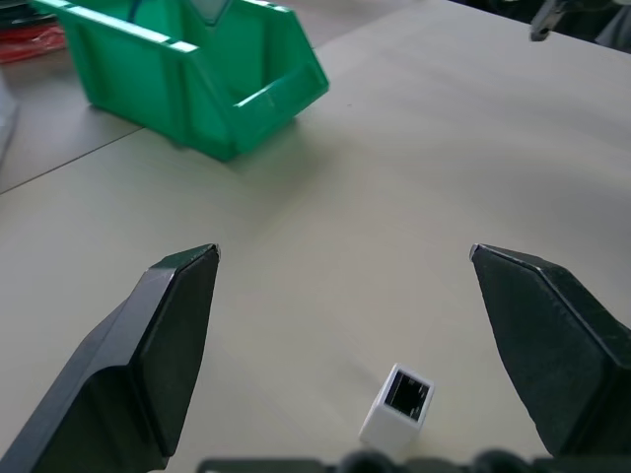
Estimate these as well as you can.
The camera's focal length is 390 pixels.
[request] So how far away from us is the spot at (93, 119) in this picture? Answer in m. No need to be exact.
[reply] That's 0.30 meters.
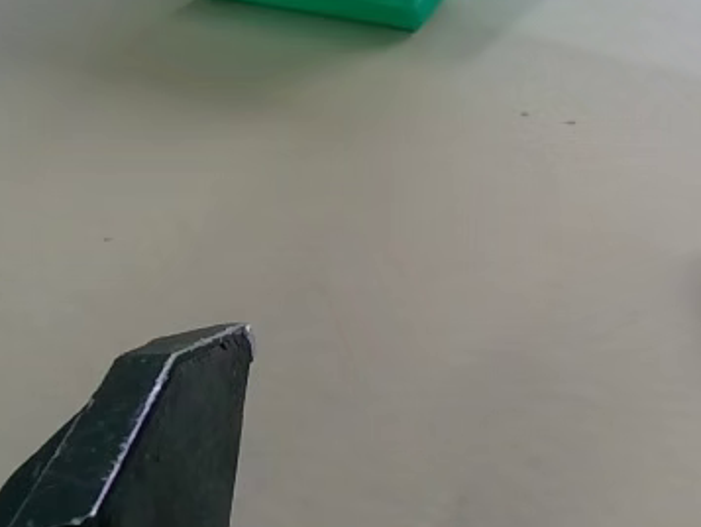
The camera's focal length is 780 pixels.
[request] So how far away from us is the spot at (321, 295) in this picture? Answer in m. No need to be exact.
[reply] That's 0.20 meters.
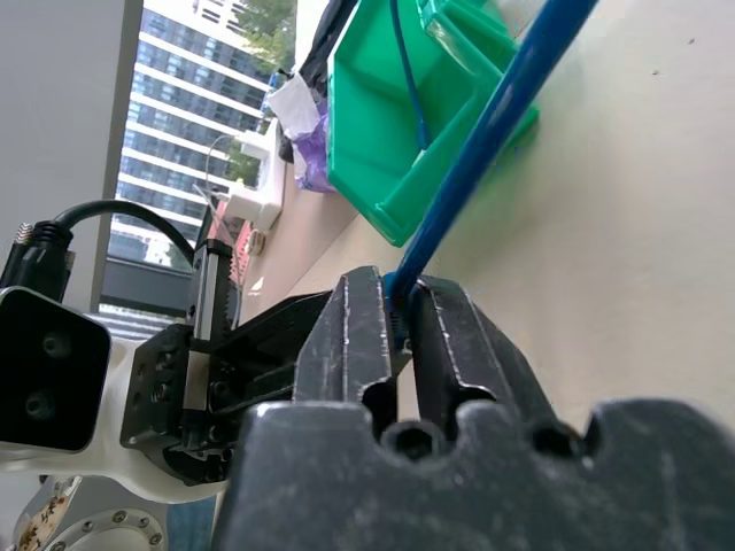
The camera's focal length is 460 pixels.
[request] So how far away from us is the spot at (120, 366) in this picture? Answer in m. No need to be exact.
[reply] That's 0.17 meters.
